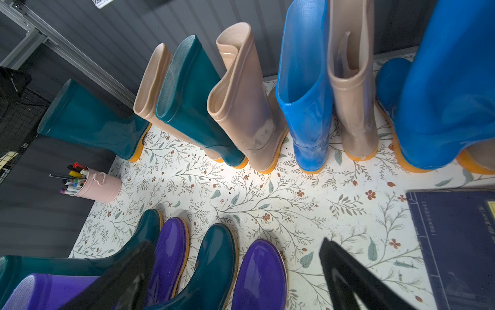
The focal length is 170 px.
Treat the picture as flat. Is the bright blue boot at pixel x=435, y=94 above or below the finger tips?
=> Above.
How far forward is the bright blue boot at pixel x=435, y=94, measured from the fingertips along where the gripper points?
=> 181 mm.
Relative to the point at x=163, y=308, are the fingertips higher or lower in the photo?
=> Higher.
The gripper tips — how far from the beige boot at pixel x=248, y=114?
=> 202 mm.
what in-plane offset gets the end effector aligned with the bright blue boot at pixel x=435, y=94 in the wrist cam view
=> Right 263 mm / up 48 mm.
